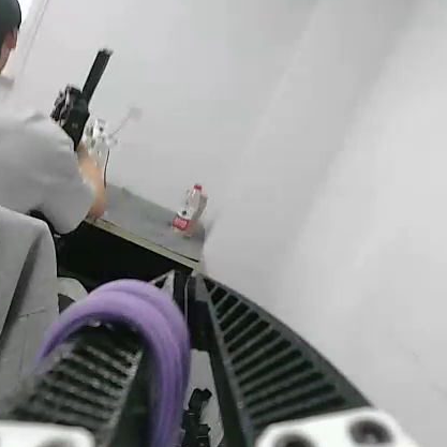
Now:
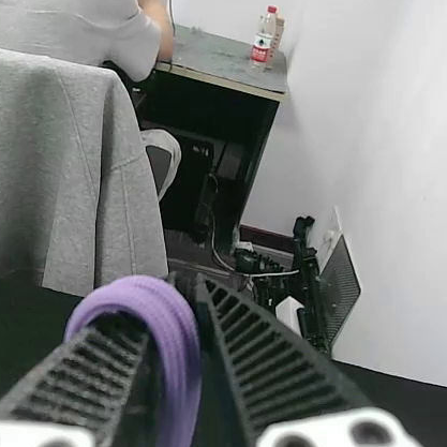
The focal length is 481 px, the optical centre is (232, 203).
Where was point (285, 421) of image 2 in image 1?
on the gripper
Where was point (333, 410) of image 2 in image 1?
on the gripper
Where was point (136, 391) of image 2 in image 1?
on the gripper
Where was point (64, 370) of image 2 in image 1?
on the gripper
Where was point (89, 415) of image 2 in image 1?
on the gripper
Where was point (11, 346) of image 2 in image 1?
out of view
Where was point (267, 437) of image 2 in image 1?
on the gripper
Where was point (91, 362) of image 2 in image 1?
on the gripper
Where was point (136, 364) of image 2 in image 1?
on the gripper
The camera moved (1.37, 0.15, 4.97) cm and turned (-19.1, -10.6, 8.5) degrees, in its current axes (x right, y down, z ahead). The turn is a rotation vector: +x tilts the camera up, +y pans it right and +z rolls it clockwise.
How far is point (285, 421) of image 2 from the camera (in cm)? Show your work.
Match in image 1: it moves with the camera, so can't triangulate
Estimated depth ≈ 8.1 cm
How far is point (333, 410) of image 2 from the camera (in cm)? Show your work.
Match in image 1: it moves with the camera, so can't triangulate
Estimated depth ≈ 8.6 cm
